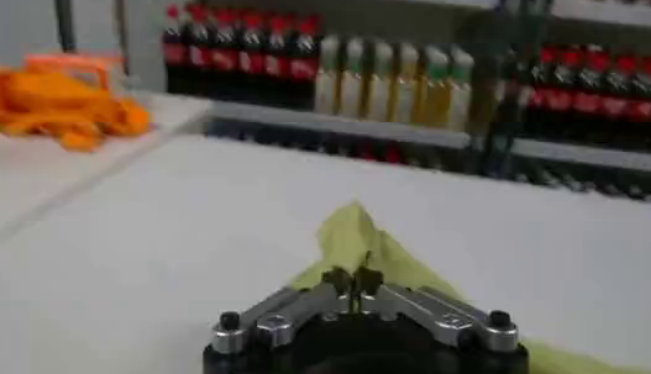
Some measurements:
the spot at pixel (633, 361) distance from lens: 31.6 cm
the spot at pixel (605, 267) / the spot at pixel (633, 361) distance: 14.4 cm
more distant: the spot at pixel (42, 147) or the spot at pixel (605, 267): the spot at pixel (42, 147)
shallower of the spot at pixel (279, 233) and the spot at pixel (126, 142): the spot at pixel (279, 233)
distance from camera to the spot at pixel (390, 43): 116.0 cm
